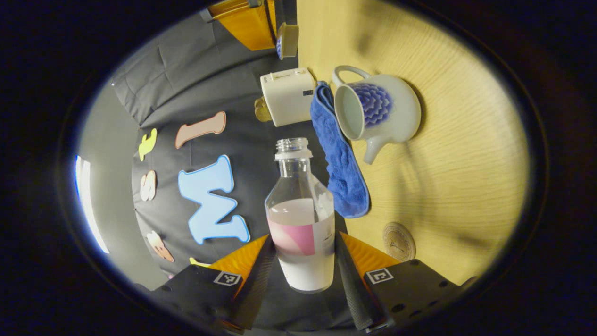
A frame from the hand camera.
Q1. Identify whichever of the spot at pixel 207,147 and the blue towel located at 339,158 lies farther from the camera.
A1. The spot at pixel 207,147

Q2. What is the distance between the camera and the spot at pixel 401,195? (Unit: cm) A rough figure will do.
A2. 19 centimetres

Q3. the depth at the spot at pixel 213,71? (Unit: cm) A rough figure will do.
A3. 38 centimetres

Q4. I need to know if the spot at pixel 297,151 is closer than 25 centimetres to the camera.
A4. Yes

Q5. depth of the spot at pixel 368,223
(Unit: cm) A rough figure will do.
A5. 31 centimetres

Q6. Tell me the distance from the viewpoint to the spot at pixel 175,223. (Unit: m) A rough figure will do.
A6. 0.51 metres

